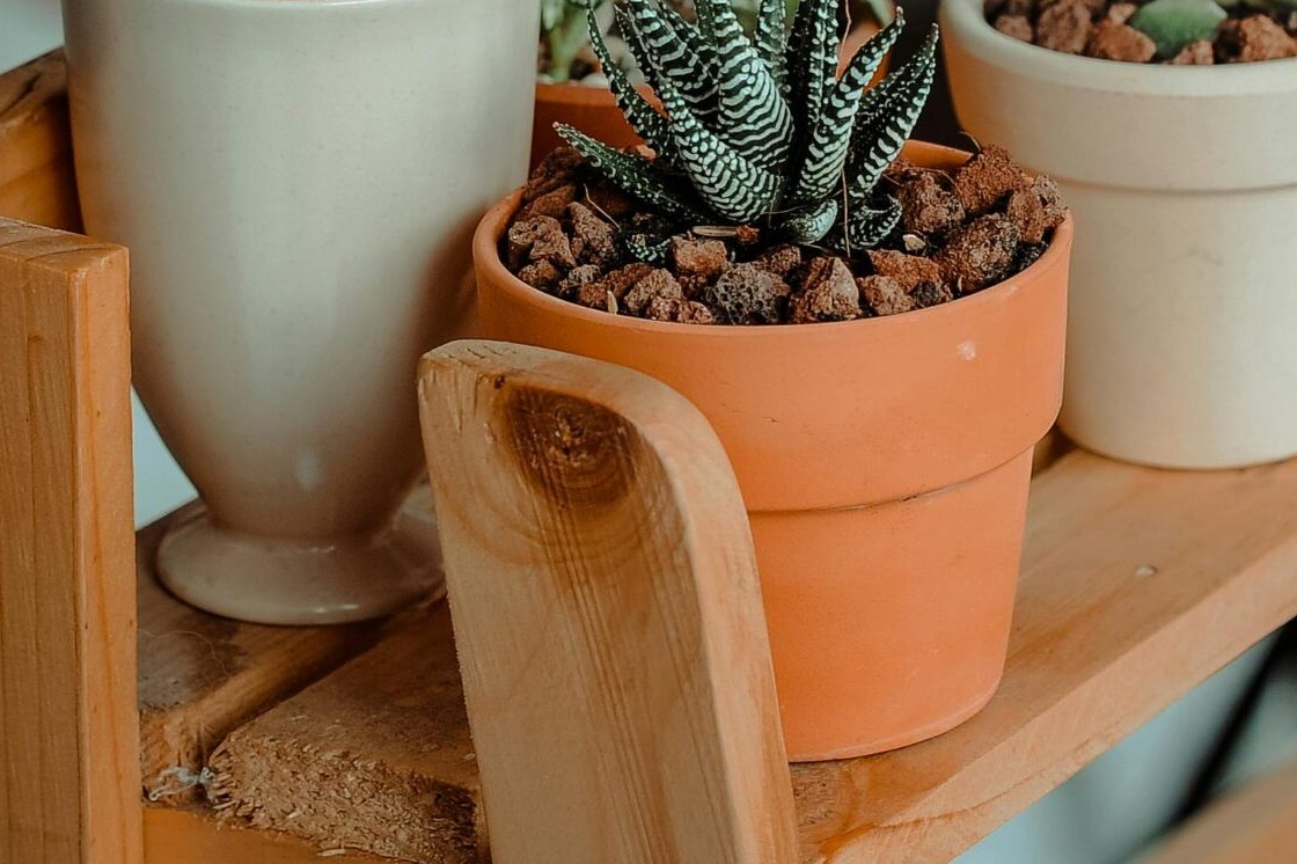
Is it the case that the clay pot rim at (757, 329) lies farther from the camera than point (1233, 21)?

No

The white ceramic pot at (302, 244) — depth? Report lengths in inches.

About 26.8 inches

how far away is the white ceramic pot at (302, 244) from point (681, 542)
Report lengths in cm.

About 11.0 centimetres

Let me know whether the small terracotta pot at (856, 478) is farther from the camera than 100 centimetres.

No

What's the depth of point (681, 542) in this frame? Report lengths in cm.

About 60.4 centimetres

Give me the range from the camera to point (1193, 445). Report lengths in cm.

About 76.1 centimetres

